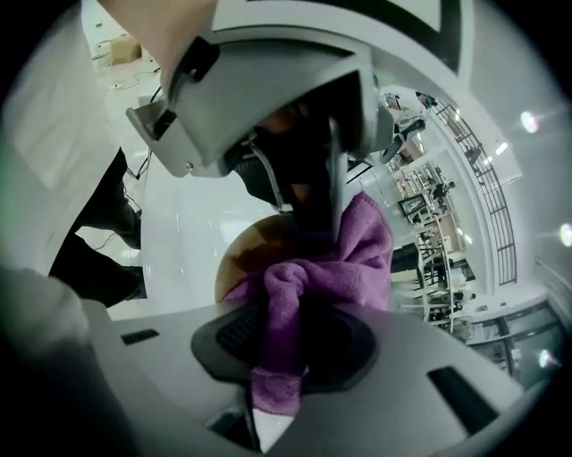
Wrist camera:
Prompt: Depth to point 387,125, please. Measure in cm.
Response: 65.6 cm or so.

